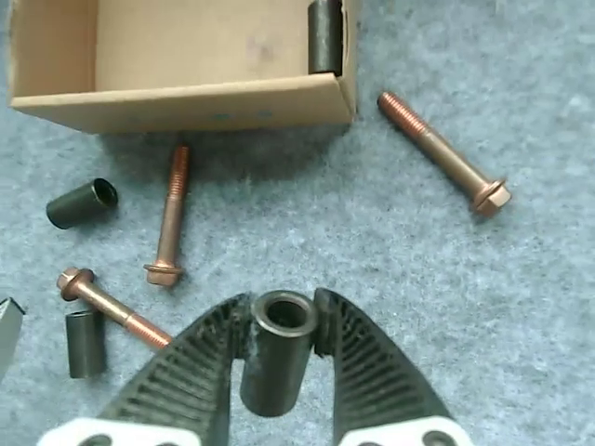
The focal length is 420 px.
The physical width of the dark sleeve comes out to 17 millimetres.
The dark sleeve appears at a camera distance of 113 millimetres.
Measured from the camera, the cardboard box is 179 millimetres away.
